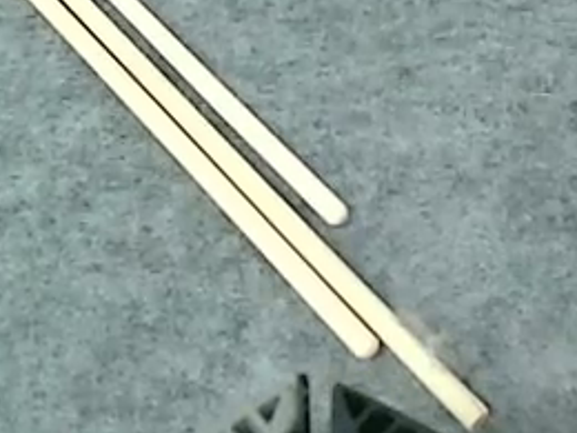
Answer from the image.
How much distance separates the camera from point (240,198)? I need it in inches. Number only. 8.6
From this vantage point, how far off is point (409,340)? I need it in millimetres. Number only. 191
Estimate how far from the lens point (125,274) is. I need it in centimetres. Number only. 21.4
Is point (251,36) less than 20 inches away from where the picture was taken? Yes
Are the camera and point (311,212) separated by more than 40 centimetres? No
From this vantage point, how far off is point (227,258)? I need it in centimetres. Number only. 21.2
